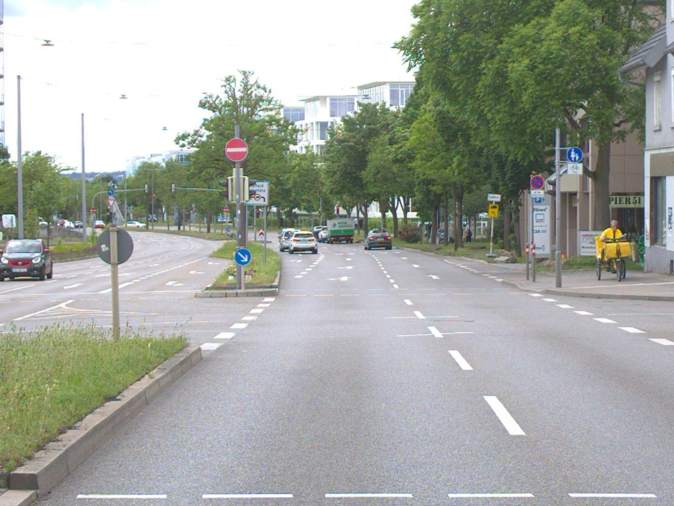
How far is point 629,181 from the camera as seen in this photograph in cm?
7411

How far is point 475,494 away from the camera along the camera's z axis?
10297 mm

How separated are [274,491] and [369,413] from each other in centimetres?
422

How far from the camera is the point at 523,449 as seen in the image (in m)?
12.3

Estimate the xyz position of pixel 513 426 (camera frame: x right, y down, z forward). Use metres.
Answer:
(1.39, 1.36, 13.69)

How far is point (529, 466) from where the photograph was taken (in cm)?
1135

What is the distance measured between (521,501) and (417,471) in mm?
1342

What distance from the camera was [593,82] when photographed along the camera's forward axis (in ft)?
214

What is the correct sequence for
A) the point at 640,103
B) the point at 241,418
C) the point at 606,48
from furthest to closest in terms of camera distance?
the point at 640,103
the point at 606,48
the point at 241,418

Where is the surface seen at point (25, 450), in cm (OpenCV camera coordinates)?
(-184, 116, 1034)

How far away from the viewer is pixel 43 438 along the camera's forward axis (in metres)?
11.0

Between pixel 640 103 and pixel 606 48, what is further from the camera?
pixel 640 103

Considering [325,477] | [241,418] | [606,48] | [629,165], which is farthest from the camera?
[629,165]

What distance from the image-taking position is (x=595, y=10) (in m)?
58.3

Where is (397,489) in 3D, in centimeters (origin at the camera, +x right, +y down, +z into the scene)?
(36, 140, 1037)

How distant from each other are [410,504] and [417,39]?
179ft

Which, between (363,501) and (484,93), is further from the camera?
(484,93)

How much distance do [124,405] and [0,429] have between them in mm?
3111

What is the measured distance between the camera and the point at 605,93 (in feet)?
207

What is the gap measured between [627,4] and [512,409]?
45.9 m

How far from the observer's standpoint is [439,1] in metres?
63.4

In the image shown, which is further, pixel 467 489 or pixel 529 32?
pixel 529 32

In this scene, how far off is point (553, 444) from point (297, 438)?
1866 mm
